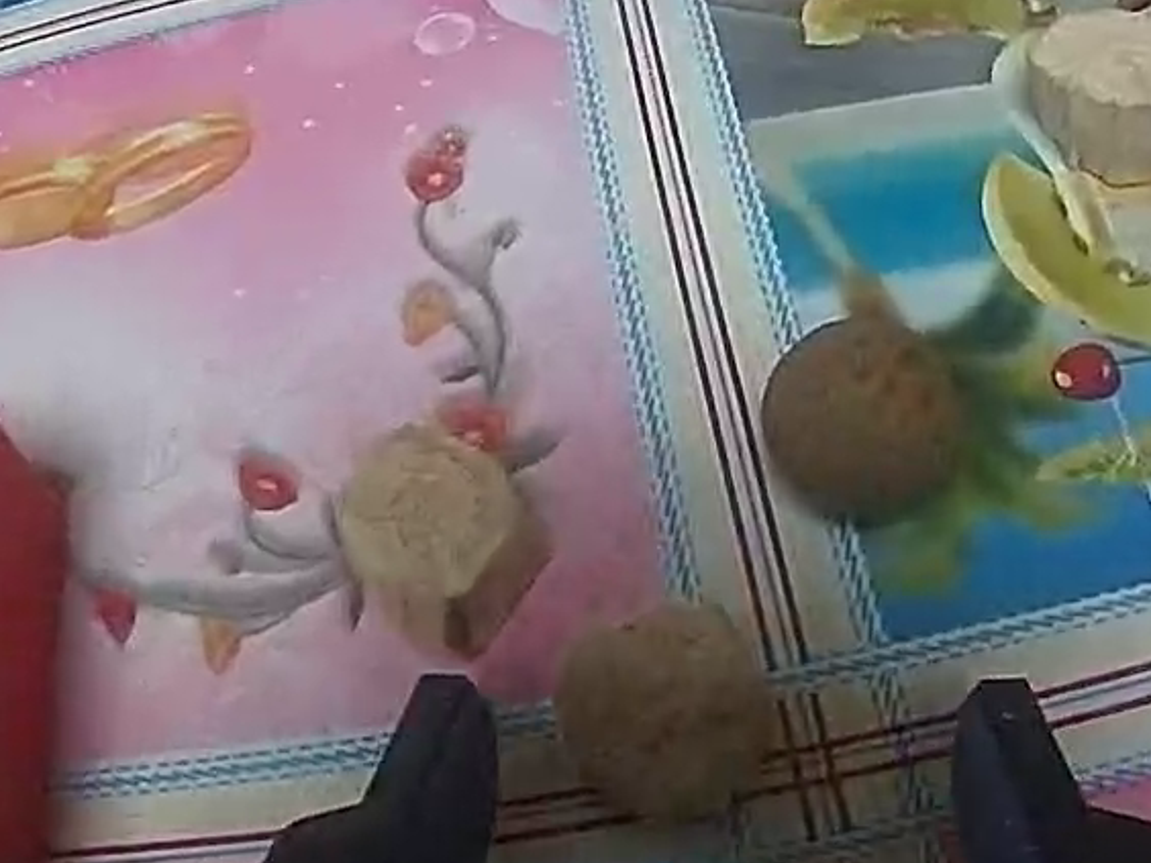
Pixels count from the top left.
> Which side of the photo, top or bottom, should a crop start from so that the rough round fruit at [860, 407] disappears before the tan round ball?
top
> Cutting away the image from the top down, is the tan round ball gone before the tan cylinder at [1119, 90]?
no
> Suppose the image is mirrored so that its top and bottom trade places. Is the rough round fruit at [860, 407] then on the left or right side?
right
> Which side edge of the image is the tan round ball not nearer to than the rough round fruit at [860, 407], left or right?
right
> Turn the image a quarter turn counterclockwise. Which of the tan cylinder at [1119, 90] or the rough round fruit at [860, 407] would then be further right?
the rough round fruit
